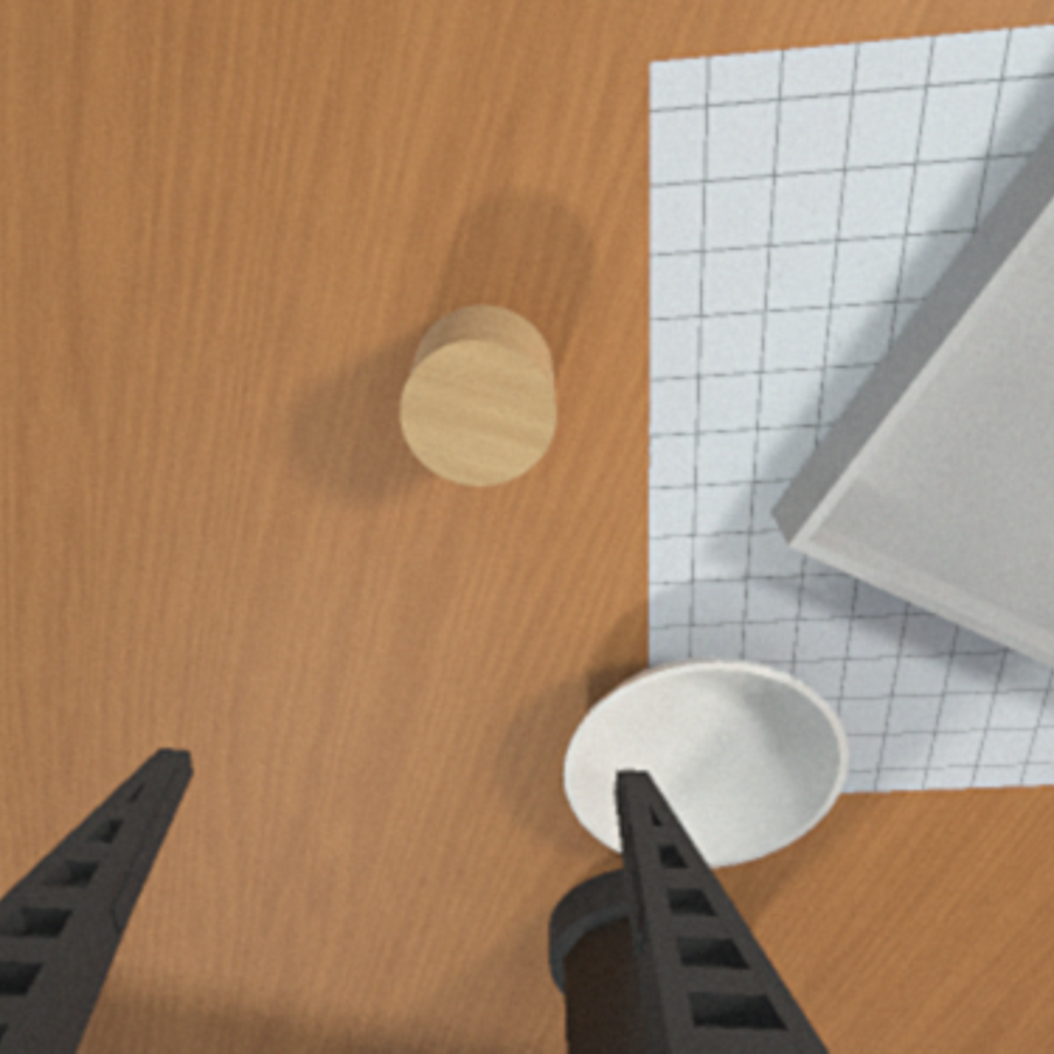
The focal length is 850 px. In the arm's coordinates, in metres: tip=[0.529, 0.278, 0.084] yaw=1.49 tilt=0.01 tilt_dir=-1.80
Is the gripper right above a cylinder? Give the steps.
Cylinder: pixel (479, 397)
Spot straight below the gripper: (460, 430)
Offset right in the picture ≈ 0.005 m
Offset up in the picture ≈ 0.009 m
Picture right, in the arm's axes = (cos(yaw), sin(yaw)) = (cos(1.49), sin(1.49)) = (0.081, 0.997)
Picture up, in the arm's axes = (-sin(yaw), cos(yaw)) = (-0.997, 0.081)
Move = offset right × picture right + offset up × picture up = 0.005 × (0.081, 0.997) + 0.009 × (-0.997, 0.081) = (-0.009, 0.006) m
Target = tip + move = (0.529, 0.278) + (-0.009, 0.006) = (0.520, 0.284) m
Distance to move = √((-0.009)² + 0.006²) = 0.011 m
Lined up (within 0.02 m)? 0.011 < 0.02, so yes
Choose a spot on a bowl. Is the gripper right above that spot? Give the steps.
Bowl: pixel (712, 754)
Spot straight below the gripper: (460, 430)
Offset right in the picture ≈ 0.103 m
Offset up in the picture ≈ -0.148 m
Picture right, in the arm's axes = (cos(yaw), sin(yaw)) = (cos(1.49), sin(1.49)) = (0.081, 0.997)
Picture up, in the arm's axes = (-sin(yaw), cos(yaw)) = (-0.997, 0.081)
Move = offset right × picture right + offset up × picture up = 0.103 × (0.081, 0.997) + (-0.148) × (-0.997, 0.081) = (0.156, 0.091) m
Target = tip + move = (0.529, 0.278) + (0.156, 0.091) = (0.685, 0.369) m
Distance to move = √(0.156² + 0.091²) = 0.181 m
Lined up (within 0.02 m)? 0.181 ≥ 0.02, so no
